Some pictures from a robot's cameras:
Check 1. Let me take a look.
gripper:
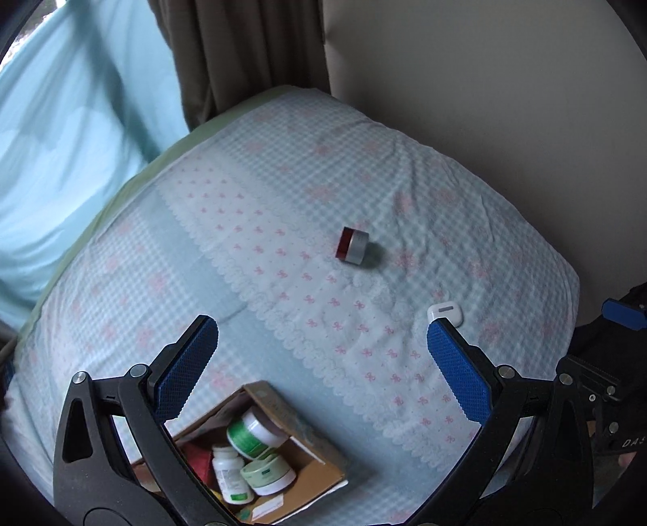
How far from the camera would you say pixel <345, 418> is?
Somewhere near 11.9in.

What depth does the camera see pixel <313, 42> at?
23.1in from the camera.

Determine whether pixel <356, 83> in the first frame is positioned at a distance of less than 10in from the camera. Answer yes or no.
No.

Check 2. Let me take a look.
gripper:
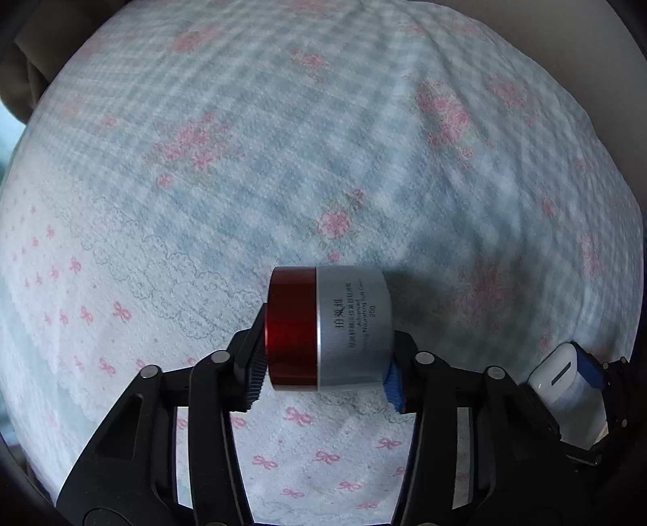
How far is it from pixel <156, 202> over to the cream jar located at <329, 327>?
About 4.6in apart.

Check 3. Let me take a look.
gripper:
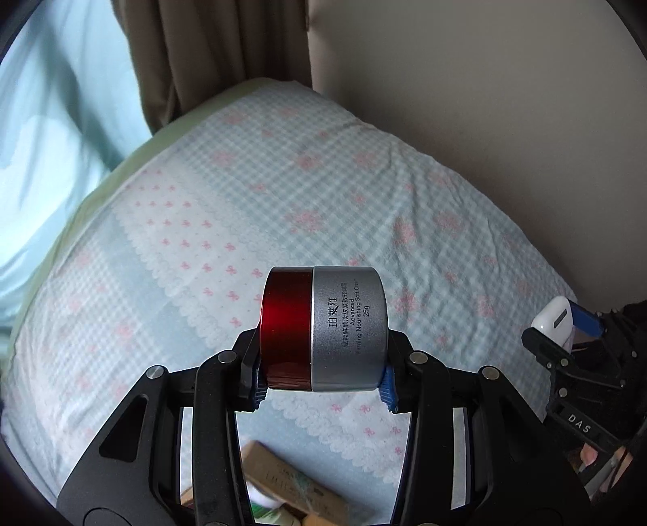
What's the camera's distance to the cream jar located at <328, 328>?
It's 2.9in away.

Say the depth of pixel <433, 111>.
That's 19.9in.

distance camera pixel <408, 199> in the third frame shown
Maybe 15.7in.

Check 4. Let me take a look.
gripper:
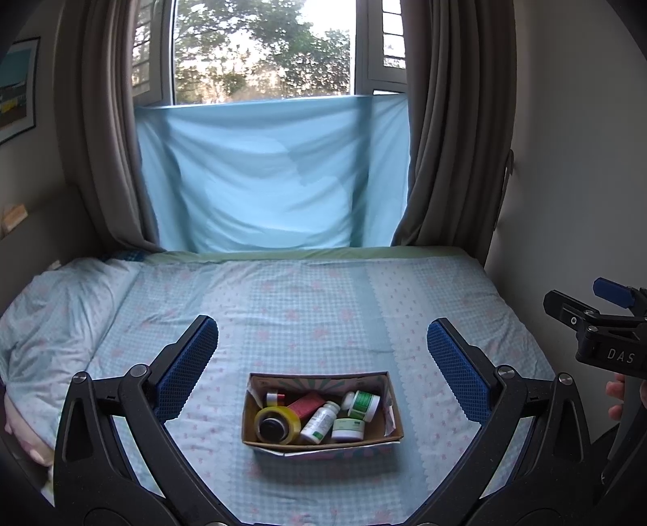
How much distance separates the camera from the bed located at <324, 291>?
Roughly 33.2in.

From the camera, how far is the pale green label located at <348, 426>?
16.4in, roughly.

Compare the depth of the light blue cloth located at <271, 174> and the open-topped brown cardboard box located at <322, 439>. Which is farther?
The light blue cloth is the farther one.

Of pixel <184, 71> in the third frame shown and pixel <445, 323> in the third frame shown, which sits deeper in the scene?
Pixel <184, 71> in the third frame shown is the more distant one.

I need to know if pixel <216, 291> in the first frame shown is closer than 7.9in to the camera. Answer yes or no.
No.

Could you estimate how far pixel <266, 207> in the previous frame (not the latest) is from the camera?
About 15.3in from the camera.

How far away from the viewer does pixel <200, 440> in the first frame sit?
10.7in from the camera.

